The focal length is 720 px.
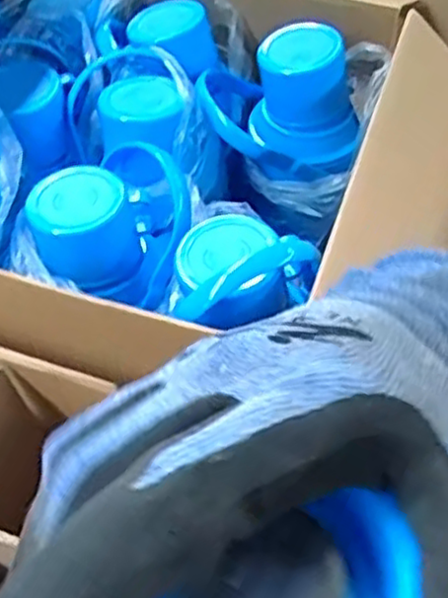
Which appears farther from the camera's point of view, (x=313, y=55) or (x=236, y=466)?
(x=313, y=55)

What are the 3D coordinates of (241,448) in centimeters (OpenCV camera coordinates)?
(0.4, 3.0, 14.5)

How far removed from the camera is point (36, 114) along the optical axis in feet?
2.816

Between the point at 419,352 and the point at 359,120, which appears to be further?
the point at 359,120

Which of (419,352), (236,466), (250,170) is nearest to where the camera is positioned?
(236,466)

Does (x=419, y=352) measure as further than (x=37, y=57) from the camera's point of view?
No

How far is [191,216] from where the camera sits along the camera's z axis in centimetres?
78.1

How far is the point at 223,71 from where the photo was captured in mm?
948

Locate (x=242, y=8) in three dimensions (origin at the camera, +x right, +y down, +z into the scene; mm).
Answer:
(25, -394, 970)

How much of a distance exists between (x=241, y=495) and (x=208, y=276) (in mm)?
527

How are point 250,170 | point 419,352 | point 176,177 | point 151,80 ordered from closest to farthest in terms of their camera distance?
point 419,352
point 176,177
point 151,80
point 250,170

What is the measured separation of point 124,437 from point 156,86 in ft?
2.406

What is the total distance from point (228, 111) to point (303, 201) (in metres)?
0.165

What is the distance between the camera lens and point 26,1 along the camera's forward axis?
96.6cm

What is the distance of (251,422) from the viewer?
5.96 inches

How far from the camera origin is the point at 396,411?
0.174m

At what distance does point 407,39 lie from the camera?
91.0 centimetres

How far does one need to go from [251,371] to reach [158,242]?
0.650 m

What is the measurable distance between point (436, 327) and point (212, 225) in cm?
48.8

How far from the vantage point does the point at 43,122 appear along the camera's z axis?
0.863m

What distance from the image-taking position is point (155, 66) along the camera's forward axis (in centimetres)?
85.5

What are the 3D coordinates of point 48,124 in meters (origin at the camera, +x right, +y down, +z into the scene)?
(-0.209, -0.208, 0.864)

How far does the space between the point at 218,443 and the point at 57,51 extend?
0.867 meters
